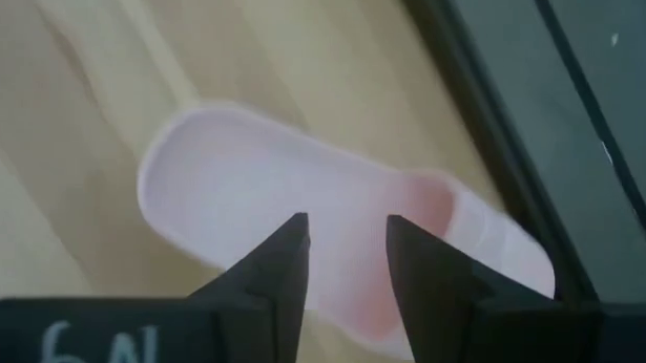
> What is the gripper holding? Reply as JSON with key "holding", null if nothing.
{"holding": null}
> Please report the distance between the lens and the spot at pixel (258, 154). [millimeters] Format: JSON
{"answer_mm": 191}
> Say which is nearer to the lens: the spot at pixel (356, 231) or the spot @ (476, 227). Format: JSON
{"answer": "spot @ (476, 227)"}
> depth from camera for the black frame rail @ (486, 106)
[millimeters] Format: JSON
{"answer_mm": 221}
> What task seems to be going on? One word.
Grasping
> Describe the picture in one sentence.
Two open black gripper fingers are over a blurry pale pink scoop-like object on a light wooden surface, beside a dark grey grooved rail.
